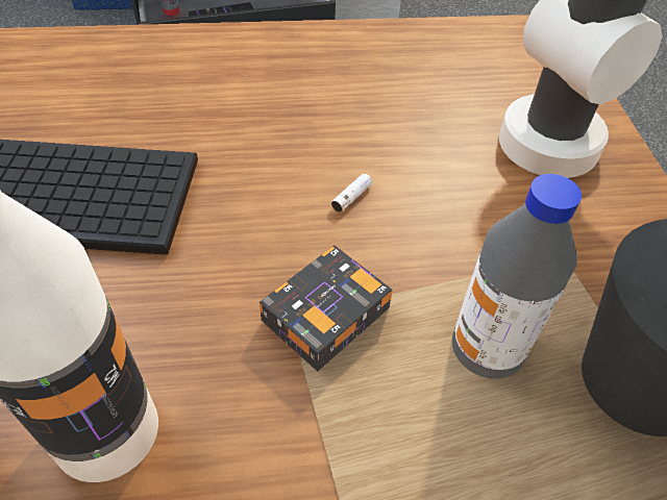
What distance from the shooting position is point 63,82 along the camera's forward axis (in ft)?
2.37

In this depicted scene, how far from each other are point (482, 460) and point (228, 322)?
0.23 m

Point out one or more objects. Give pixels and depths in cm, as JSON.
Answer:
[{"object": "battery", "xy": [351, 193], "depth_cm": 59.8}, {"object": "bottle", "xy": [518, 279], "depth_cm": 38.9}, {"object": "box", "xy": [325, 306], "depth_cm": 48.9}]

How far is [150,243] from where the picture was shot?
21.59 inches

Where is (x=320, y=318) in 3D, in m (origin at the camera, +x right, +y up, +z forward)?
(-0.010, -0.054, 0.482)

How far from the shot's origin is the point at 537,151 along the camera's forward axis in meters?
0.62

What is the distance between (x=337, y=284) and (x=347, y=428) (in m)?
0.12

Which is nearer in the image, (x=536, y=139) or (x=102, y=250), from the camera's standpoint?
(x=102, y=250)

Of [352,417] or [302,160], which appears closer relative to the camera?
[352,417]

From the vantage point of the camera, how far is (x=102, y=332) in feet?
1.09

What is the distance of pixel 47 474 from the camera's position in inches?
16.84

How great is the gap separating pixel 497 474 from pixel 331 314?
170 mm

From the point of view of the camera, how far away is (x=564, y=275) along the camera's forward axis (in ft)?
1.28

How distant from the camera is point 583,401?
47.4 cm

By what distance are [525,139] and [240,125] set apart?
0.31 metres

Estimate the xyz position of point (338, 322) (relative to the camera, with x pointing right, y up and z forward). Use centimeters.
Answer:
(0.4, -5.7, 48.0)

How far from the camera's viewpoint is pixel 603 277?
0.56 meters
